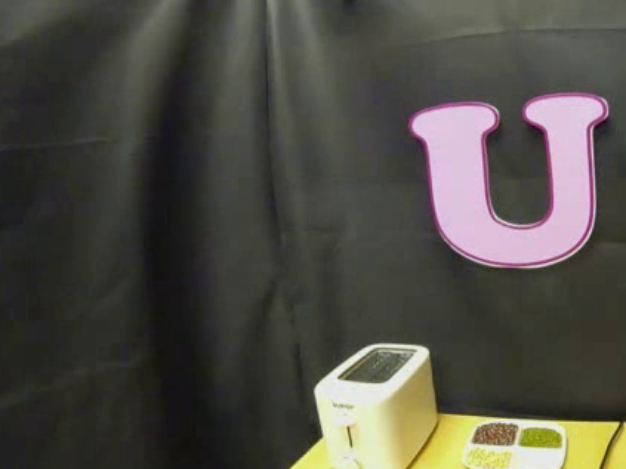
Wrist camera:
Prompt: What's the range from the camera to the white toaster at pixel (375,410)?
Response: 573 mm

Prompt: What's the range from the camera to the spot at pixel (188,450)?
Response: 744 mm

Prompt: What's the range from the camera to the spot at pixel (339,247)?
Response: 821 mm

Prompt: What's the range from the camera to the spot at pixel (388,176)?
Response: 758 mm

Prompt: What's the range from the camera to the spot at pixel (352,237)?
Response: 806 mm

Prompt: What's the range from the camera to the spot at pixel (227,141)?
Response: 864 mm

